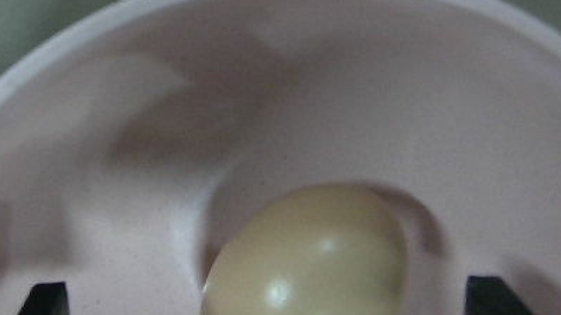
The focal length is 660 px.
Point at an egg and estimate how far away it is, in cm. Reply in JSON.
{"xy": [307, 286], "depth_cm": 15.0}
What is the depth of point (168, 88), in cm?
15.9
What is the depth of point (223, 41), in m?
0.14
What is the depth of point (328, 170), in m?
0.18
